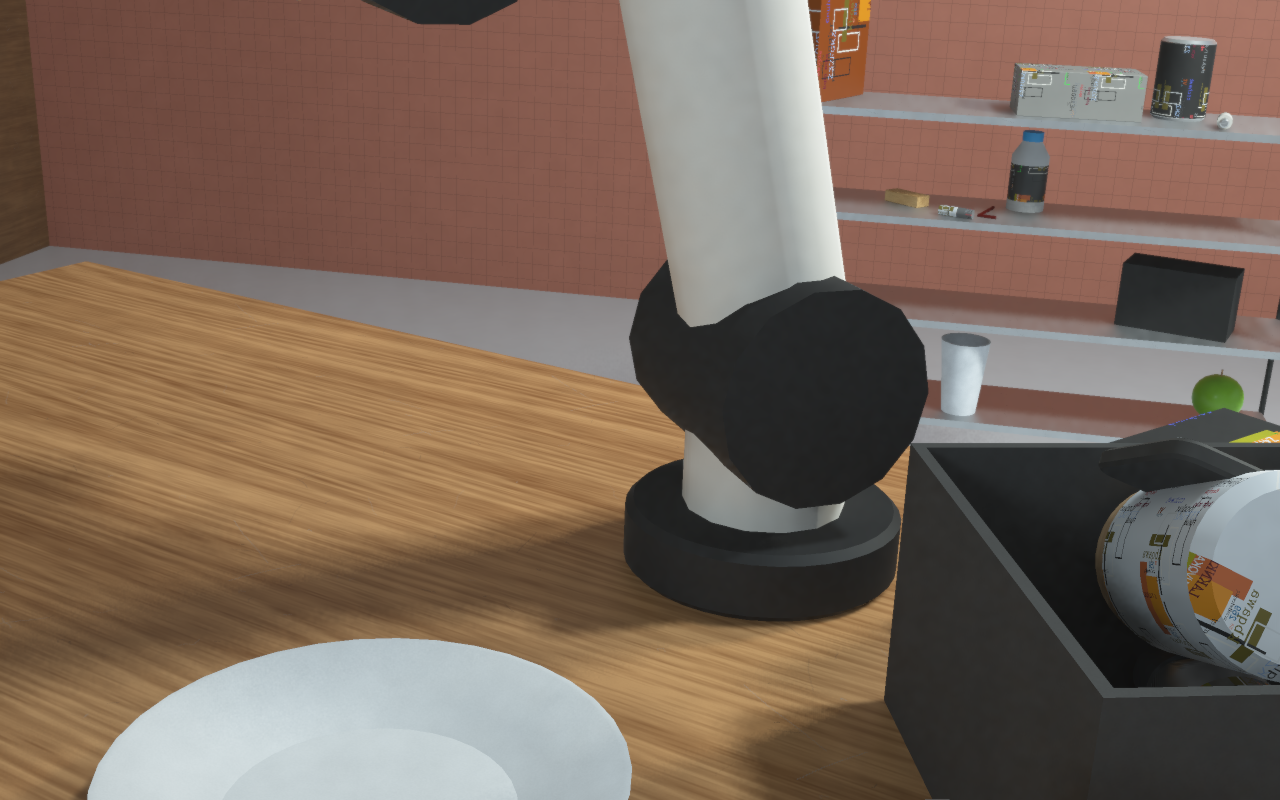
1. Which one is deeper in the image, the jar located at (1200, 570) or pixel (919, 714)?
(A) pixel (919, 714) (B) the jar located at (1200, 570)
A
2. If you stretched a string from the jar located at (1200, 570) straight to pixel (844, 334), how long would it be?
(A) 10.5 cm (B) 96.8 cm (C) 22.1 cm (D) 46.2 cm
C
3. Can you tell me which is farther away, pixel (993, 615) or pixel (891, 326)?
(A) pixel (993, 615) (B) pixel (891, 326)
B
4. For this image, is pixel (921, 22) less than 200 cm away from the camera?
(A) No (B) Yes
A
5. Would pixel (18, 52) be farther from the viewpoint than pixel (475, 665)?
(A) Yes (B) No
A
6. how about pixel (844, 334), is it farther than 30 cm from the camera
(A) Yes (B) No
A
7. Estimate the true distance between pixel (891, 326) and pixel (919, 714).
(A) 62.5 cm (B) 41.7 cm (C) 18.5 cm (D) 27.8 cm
C
